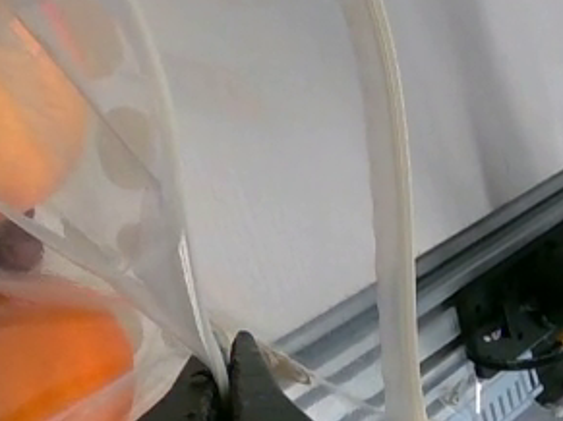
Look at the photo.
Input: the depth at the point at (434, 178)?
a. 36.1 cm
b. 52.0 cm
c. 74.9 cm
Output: b. 52.0 cm
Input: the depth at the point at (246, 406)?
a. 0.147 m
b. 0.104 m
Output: b. 0.104 m
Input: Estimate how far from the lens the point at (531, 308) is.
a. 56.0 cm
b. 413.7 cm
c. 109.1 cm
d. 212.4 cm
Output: a. 56.0 cm
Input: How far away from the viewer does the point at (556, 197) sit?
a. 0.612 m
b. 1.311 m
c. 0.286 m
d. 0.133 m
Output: a. 0.612 m
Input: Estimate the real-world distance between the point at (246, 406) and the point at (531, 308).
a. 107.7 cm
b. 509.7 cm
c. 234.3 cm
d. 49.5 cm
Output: d. 49.5 cm
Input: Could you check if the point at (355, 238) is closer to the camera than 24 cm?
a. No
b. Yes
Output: a. No
